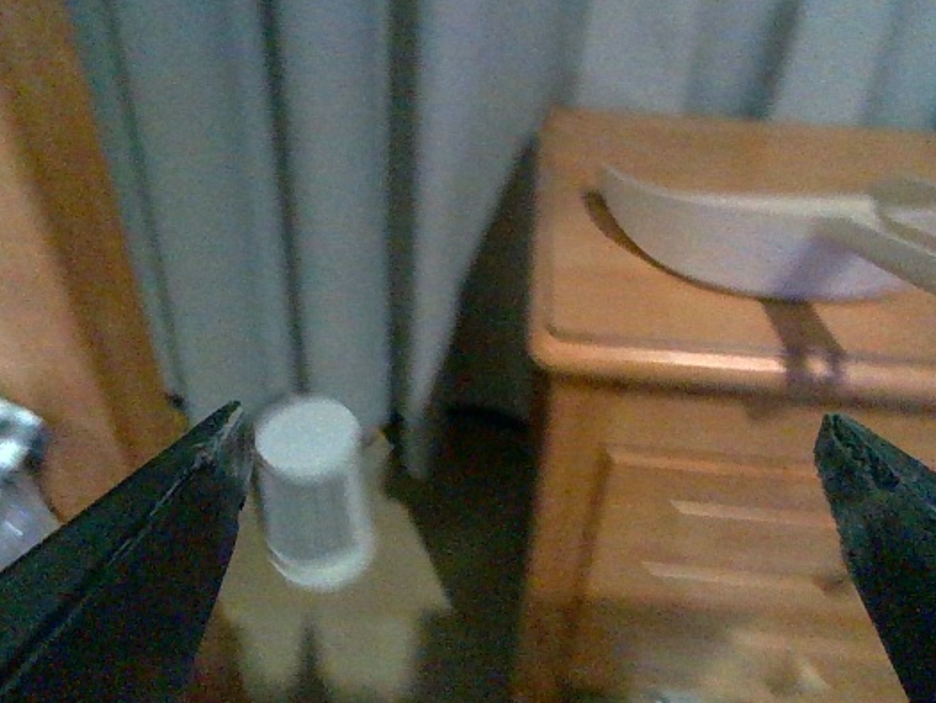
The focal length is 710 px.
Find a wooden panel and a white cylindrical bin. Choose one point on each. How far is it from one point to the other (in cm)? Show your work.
Wooden panel: at (9, 204), depth ≈ 29.7 cm
White cylindrical bin: at (314, 491), depth ≈ 76.3 cm
Offset across the image ≈ 25.7 cm
Depth offset = 76.3 − 29.7 = 46.6 cm
Total distance = √(offset across the image² + depth offset²) = √(25.7² + 46.6²) = 53.2 cm
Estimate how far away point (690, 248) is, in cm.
44.2
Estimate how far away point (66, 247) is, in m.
0.323
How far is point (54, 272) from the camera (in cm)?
31.5
